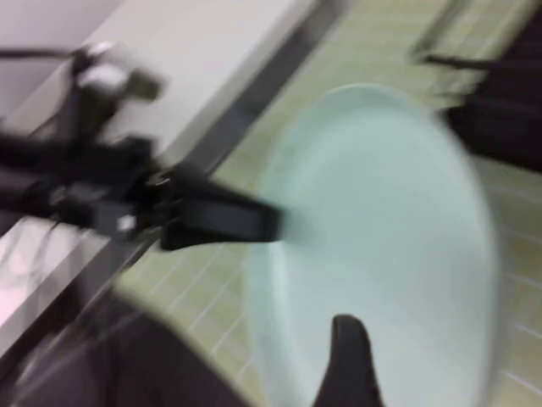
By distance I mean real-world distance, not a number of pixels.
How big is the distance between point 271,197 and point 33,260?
0.602 metres

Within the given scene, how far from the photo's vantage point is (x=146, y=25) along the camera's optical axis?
1078mm

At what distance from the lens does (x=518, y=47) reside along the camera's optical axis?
1.826 feet

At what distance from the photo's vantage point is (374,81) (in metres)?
0.655

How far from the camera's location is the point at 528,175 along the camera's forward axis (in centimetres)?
47.8

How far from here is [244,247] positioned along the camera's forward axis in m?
0.614

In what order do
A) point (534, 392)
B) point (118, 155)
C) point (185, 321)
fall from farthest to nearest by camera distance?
point (185, 321) → point (534, 392) → point (118, 155)

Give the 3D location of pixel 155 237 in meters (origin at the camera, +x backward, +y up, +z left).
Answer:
(-0.305, -0.014, 0.067)

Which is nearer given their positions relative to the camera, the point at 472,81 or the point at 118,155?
the point at 118,155

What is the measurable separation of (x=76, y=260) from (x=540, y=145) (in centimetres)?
61.8

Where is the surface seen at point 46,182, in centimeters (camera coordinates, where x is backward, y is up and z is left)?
(-30.2, 1.9, 13.0)

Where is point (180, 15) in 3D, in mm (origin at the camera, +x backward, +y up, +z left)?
(-1019, 392, 174)

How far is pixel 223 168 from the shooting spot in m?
0.716

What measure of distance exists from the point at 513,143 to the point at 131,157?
36.2cm

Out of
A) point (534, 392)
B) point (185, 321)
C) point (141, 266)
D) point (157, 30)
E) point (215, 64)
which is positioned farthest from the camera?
point (157, 30)

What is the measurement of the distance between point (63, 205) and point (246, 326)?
292 mm

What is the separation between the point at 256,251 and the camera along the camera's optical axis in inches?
13.75

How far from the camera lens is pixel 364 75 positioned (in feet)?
2.204

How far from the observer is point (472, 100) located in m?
0.535

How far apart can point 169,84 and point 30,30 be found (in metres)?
0.560

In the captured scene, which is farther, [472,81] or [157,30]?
[157,30]

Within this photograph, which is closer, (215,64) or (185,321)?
(185,321)

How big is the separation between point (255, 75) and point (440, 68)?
33.1 centimetres
